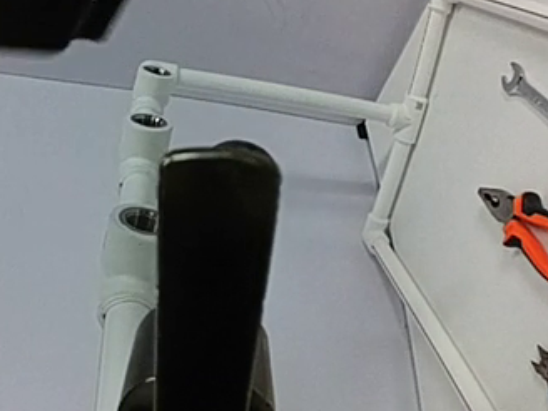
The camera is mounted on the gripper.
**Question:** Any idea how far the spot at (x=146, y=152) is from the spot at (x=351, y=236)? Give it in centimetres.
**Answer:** around 52.3 centimetres

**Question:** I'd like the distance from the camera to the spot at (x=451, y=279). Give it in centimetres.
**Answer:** around 67.1 centimetres

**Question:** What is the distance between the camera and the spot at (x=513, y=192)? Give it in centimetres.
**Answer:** around 57.4 centimetres

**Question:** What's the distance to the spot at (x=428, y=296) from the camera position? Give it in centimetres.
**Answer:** around 71.7 centimetres

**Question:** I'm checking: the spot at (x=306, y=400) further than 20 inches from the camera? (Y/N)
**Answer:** Y

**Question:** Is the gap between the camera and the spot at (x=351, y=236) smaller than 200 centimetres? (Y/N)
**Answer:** Y

